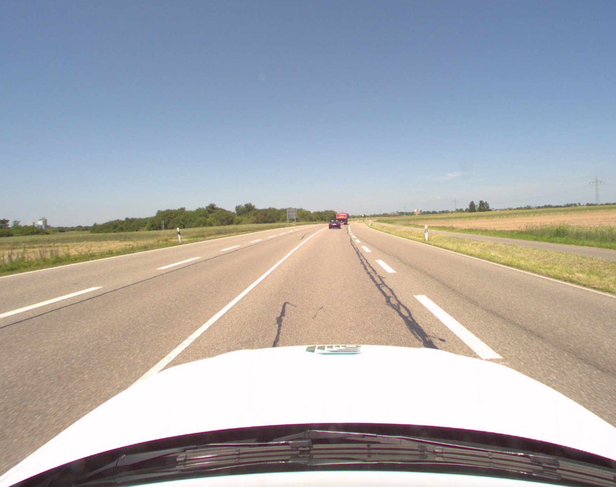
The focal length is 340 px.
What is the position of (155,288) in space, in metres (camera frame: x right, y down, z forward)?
(-3.40, 0.98, 8.02)

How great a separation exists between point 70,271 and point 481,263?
13081 millimetres

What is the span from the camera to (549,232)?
20.3 m

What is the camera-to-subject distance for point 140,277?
9630 millimetres

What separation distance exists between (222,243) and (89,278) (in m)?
13.0

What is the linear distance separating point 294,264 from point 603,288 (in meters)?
8.20

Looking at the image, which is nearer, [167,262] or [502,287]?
[502,287]

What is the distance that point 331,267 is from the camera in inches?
424

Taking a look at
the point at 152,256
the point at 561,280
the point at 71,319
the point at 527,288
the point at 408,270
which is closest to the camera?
the point at 71,319

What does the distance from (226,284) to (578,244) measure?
1705cm

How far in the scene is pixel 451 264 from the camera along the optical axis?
35.2 ft

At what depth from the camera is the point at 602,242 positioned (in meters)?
15.4

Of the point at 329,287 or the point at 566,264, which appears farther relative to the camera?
the point at 566,264

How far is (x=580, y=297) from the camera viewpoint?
6200mm

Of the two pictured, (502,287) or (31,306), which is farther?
(502,287)

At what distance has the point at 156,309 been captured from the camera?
620 centimetres

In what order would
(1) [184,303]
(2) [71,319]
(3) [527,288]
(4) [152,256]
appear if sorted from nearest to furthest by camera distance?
(2) [71,319], (1) [184,303], (3) [527,288], (4) [152,256]

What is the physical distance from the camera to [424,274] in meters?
9.04

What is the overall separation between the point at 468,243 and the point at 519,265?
33.3 ft

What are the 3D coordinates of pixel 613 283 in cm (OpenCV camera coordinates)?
(673, 88, 717)

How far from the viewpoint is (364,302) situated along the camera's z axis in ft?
20.5

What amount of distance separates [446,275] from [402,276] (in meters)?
1.20

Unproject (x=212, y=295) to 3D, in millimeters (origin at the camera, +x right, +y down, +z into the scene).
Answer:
(-1922, 1021, 7180)
